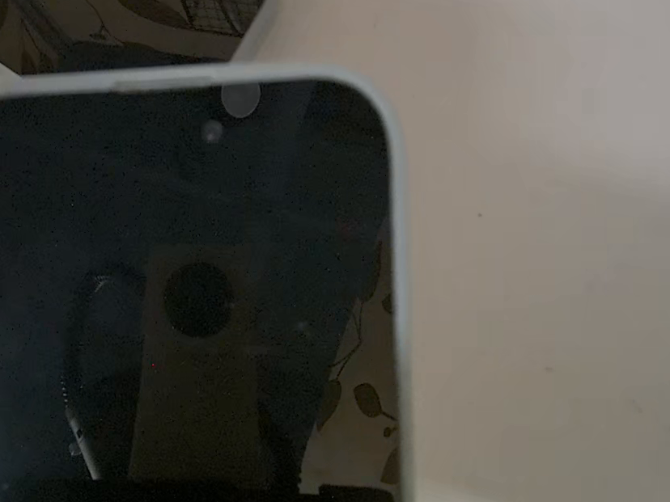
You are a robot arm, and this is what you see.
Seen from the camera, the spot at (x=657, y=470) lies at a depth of 167 millimeters.
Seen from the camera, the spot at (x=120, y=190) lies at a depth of 83 millimeters.
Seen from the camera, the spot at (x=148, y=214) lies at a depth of 84 millimeters.
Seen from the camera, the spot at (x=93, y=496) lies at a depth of 78 millimeters.
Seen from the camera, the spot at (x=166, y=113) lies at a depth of 85 millimeters.
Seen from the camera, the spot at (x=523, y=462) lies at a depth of 168 millimeters.
